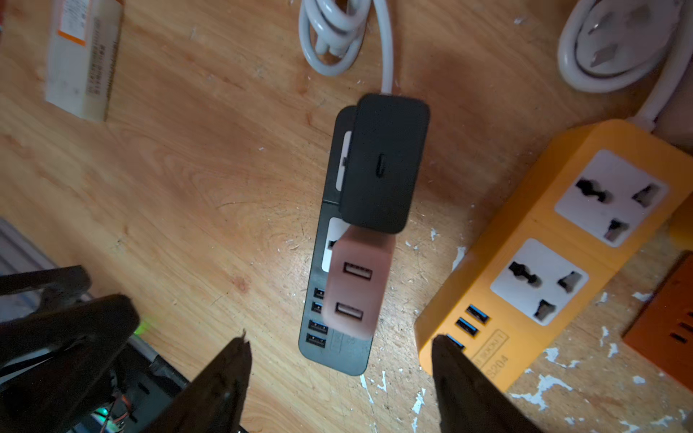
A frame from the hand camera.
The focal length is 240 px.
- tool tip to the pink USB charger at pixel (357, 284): 1.0in
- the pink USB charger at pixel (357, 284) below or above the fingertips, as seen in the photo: above
